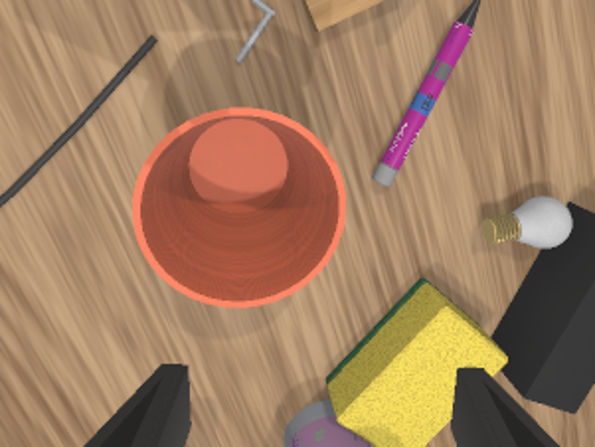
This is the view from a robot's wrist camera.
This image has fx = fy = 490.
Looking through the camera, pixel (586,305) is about twenty-eight centimetres away.
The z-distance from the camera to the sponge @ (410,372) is thirty centimetres.
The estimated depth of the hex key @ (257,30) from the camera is twenty-five centimetres.
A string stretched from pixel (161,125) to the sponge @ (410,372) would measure twenty centimetres.
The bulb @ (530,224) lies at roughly twenty-nine centimetres from the camera.
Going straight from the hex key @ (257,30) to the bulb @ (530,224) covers nineteen centimetres.
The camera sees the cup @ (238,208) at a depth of twenty-eight centimetres.
